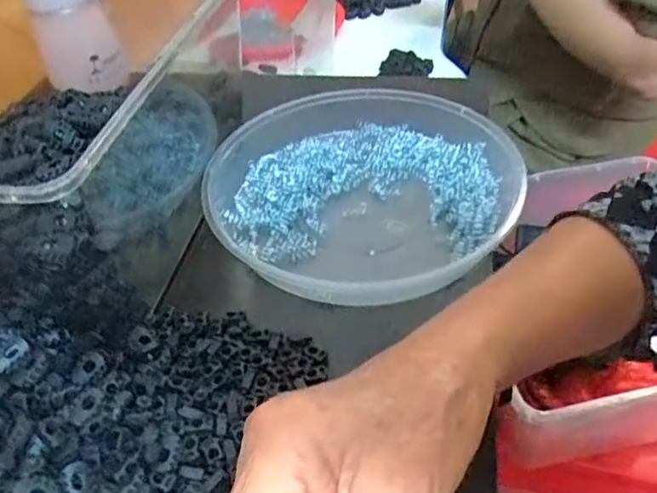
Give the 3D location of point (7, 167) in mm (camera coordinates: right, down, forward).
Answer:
(-194, -48, 348)

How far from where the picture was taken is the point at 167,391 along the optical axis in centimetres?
33.9

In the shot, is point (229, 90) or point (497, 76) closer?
point (229, 90)

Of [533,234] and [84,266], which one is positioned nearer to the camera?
[84,266]

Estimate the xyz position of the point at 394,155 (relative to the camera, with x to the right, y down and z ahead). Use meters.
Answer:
(0.056, -0.077, 0.487)

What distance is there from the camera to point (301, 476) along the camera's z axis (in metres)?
0.17

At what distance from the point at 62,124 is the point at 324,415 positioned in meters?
0.29

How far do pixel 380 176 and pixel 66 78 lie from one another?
0.33 metres

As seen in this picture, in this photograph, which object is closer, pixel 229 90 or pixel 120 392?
pixel 120 392

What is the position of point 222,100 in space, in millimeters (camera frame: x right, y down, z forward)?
(-91, -126, 495)

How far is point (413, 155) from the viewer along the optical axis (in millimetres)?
485

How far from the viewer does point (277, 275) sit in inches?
14.44

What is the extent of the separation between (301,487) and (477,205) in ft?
0.99

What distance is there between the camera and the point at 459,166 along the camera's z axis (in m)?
0.47

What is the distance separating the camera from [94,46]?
1.831ft

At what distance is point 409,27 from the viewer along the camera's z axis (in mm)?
987

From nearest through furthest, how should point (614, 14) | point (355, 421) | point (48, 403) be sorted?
point (355, 421) → point (48, 403) → point (614, 14)

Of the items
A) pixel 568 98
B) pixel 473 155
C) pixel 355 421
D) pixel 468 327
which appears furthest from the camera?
pixel 568 98

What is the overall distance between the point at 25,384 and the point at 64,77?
0.36m

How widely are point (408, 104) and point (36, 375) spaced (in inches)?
14.20

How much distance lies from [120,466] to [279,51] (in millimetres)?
703

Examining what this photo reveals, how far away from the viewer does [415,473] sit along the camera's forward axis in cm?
17.1

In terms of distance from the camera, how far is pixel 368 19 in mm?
973
